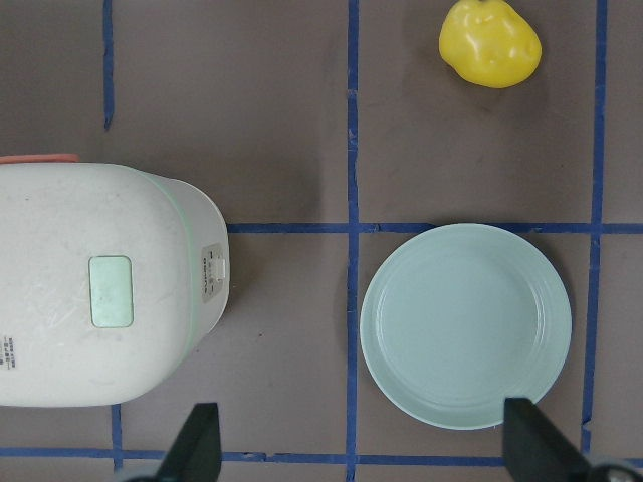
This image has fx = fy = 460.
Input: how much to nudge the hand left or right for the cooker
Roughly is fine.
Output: 0.16 m left
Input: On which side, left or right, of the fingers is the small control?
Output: left
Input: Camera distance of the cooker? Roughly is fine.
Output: 0.29 m
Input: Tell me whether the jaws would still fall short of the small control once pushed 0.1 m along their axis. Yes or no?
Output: yes
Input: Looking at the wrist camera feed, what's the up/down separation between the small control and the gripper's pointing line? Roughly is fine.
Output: 0.01 m up
